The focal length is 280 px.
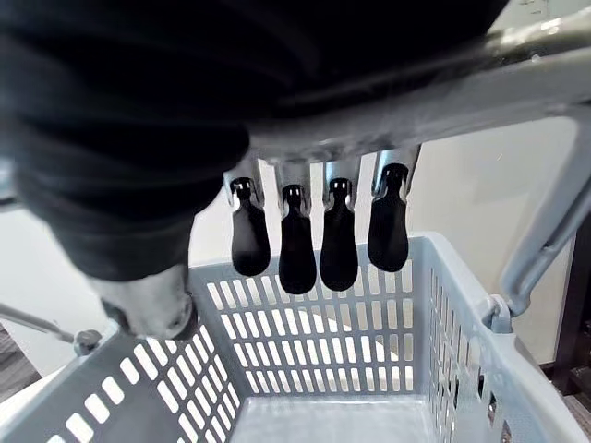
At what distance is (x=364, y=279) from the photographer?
0.279 meters

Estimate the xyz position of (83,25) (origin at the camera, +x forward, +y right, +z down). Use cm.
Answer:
(4.1, -3.0, -3.1)

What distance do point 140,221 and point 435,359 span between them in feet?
0.939

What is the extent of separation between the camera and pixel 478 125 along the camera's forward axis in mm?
63

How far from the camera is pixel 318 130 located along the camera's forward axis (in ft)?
0.200

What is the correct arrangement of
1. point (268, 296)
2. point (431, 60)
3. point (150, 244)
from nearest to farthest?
point (431, 60), point (150, 244), point (268, 296)

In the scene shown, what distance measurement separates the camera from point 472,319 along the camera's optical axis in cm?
16.1

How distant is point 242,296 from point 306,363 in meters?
0.118

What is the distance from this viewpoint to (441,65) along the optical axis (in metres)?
0.050

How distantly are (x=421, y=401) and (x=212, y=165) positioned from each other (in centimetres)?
37.0

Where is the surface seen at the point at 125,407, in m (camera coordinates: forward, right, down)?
(0.223, -0.131, 0.141)

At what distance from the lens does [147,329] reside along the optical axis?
0.115 metres

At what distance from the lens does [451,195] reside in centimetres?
50.0

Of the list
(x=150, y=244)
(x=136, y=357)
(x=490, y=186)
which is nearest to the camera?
(x=150, y=244)

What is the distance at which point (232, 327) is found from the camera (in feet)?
1.075

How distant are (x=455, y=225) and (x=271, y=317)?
41.1 centimetres

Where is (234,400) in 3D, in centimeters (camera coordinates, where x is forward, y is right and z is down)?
(35.7, -6.9, 21.5)

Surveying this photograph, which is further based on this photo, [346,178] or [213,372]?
[213,372]

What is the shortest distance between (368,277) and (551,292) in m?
0.578

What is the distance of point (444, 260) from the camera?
0.205m

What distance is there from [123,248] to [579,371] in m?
1.020

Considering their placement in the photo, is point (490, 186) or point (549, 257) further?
point (490, 186)

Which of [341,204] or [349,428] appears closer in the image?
[341,204]
